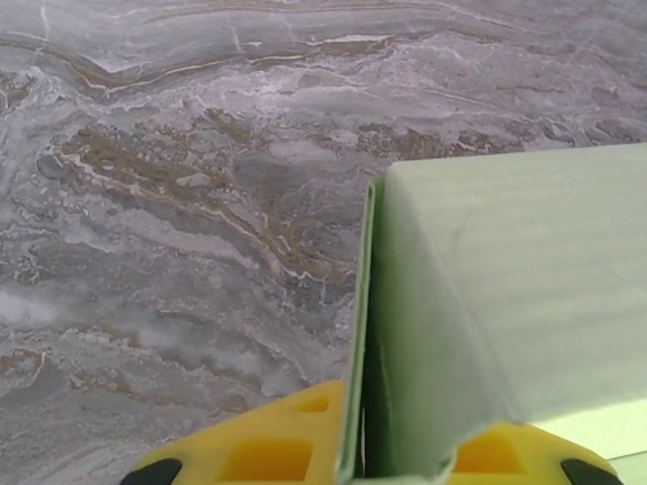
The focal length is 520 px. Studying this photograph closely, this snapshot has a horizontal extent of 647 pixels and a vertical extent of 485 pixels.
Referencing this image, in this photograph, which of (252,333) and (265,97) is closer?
(252,333)

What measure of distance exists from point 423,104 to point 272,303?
0.586 ft

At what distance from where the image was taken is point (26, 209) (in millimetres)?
243

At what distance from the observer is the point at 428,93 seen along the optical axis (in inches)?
13.69

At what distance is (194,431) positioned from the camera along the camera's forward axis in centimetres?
21.5

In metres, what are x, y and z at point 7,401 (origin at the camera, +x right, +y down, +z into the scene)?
(-0.119, 0.060, 0.205)

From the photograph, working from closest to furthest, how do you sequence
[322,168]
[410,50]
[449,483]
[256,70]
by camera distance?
[449,483], [322,168], [256,70], [410,50]

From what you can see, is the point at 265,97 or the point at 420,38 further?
the point at 420,38

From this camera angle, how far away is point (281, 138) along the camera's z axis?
29.8 centimetres

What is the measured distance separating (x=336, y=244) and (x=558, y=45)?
298mm

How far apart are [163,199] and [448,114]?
0.194 meters

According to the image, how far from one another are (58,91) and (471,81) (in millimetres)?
267

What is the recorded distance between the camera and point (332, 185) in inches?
11.41

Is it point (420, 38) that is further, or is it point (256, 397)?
point (420, 38)

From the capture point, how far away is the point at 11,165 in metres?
0.250

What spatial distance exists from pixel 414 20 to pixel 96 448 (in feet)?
1.131

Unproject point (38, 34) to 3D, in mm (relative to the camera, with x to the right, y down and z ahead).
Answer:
(-159, -116, 292)

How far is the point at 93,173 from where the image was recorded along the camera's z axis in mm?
259

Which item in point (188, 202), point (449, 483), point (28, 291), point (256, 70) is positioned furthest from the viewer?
point (256, 70)

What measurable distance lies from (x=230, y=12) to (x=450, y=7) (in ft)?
0.604

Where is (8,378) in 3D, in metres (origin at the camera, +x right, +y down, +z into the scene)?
(-0.121, 0.052, 0.209)

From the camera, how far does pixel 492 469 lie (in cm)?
6.6

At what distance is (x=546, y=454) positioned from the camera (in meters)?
0.063
